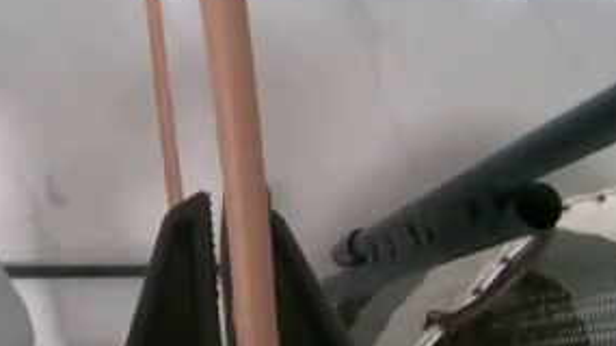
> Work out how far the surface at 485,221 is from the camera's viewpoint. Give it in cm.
Around 39.7 cm
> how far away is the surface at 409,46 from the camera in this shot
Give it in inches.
Around 50.0 in
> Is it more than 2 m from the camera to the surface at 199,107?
No
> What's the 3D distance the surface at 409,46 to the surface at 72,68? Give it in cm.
Around 57.3 cm
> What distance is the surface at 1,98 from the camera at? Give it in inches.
Around 41.7 in
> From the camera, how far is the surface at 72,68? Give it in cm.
Around 110.4 cm
